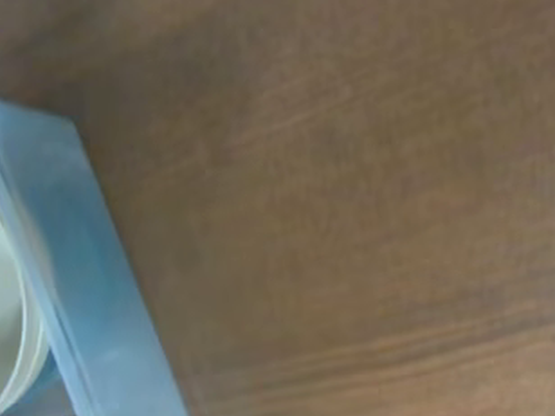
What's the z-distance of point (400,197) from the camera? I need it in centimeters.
Approx. 35.4 cm.
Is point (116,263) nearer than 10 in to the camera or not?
No.
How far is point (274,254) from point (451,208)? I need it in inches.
Approx. 4.8 in.
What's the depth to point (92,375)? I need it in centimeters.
Approx. 35.5 cm.
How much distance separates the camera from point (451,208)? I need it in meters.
Approx. 0.341 m.
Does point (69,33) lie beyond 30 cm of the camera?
Yes.
